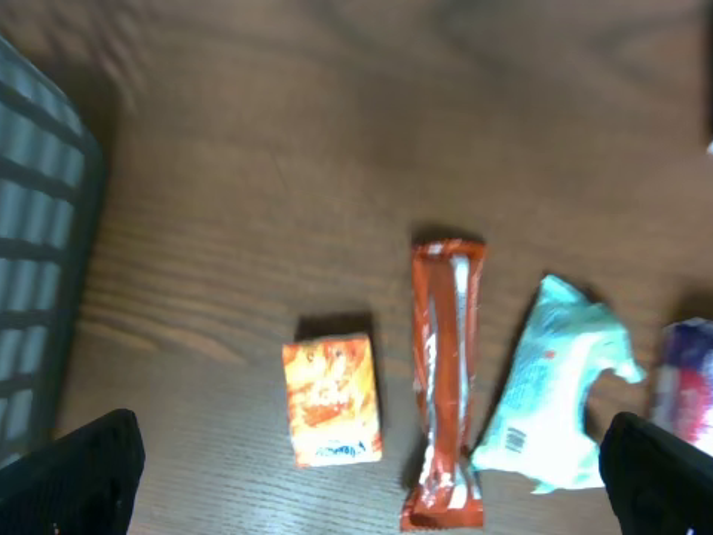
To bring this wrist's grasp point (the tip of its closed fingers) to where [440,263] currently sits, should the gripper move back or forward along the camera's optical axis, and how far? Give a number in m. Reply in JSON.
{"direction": "forward", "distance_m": 0.201}

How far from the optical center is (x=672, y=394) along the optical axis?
0.273 meters

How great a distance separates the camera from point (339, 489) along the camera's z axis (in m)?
0.310

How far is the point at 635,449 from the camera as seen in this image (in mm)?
83

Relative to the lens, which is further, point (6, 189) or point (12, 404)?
point (12, 404)

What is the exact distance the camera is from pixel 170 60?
0.338 m

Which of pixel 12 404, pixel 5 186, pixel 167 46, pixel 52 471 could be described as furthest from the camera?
pixel 167 46

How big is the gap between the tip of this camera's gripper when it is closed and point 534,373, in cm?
20.9

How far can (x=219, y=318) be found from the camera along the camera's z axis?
0.322 meters

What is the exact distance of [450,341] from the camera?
0.285 metres

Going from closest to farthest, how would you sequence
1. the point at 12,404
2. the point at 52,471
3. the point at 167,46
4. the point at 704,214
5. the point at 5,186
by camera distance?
1. the point at 52,471
2. the point at 5,186
3. the point at 12,404
4. the point at 704,214
5. the point at 167,46

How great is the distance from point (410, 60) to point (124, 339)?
0.887ft

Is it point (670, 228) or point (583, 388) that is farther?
point (670, 228)

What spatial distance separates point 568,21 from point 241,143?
23.8 centimetres

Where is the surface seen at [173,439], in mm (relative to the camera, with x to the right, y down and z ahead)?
(-121, 113, 319)

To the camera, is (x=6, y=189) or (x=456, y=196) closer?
(x=6, y=189)

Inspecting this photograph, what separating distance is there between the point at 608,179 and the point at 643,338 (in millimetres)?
106

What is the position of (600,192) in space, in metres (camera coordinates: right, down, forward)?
(0.161, -0.050, 0.313)

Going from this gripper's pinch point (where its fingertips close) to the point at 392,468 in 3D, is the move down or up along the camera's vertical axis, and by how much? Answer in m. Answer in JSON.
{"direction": "down", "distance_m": 0.095}

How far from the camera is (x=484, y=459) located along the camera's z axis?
0.970 feet

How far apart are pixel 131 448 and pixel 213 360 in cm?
22.9

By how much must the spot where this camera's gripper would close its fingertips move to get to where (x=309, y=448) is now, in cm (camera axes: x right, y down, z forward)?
(-2.9, 7.2, 18.7)

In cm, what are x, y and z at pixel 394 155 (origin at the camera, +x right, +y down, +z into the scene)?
(2.6, -7.5, 32.4)

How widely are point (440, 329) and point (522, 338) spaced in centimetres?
5.3

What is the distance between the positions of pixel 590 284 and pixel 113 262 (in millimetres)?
318

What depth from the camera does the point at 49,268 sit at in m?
0.295

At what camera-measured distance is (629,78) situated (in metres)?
0.317
